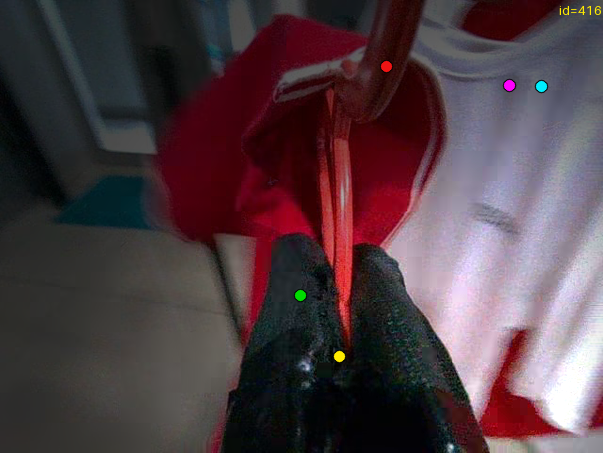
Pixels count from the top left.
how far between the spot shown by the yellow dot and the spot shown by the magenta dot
Approx. 11.6 inches
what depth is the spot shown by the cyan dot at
Approx. 10.3 inches
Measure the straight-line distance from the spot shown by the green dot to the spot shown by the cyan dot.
Approx. 10.9 inches
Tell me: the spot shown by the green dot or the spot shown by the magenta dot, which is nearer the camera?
The spot shown by the green dot
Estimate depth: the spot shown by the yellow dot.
Approx. 2.4 inches
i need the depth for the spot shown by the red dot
Approx. 2.4 inches
